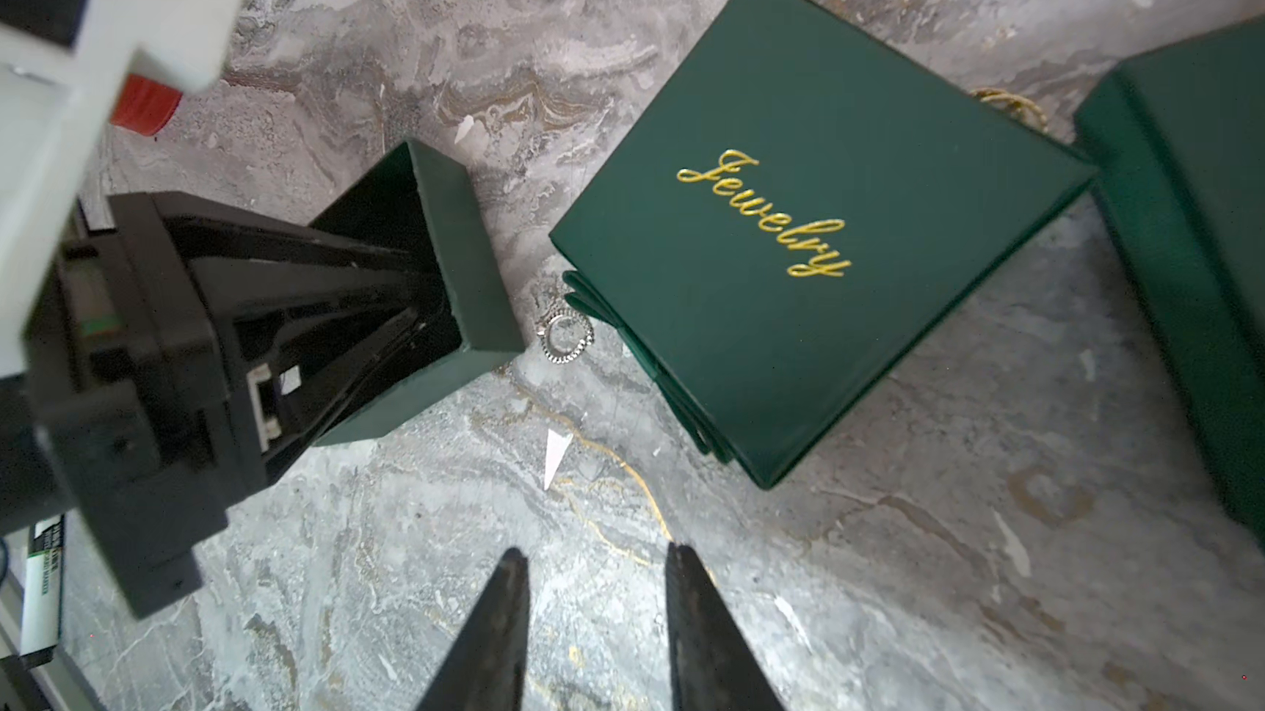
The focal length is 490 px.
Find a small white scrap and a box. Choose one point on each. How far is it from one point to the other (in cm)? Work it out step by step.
Small white scrap: at (559, 442), depth ≈ 17.3 cm
Box: at (814, 192), depth ≈ 11.1 cm
Gap in the image plane ≈ 9.4 cm
Depth gap = 17.3 − 11.1 = 6.2 cm
Distance = √(gap in the image plane² + depth gap²) = √(9.4² + 6.2²) = 11.3 cm
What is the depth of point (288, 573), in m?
0.229
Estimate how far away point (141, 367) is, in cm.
9.6
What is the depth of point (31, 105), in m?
0.088
